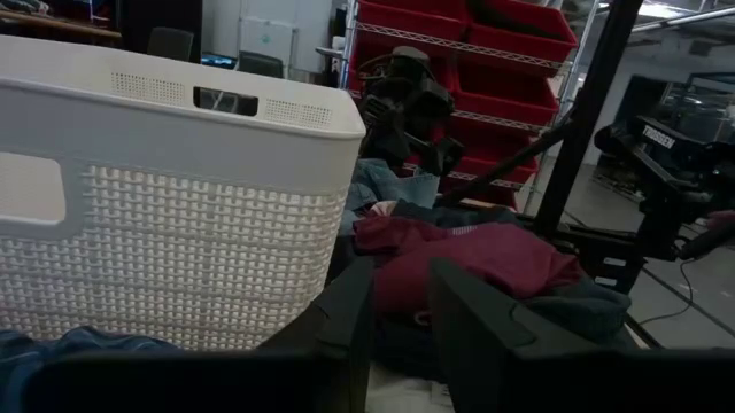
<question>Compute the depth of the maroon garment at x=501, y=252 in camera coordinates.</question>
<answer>That's 28 centimetres.</answer>
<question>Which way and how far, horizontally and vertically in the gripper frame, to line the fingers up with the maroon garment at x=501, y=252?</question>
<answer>Go 9 centimetres right and 7 centimetres down.</answer>
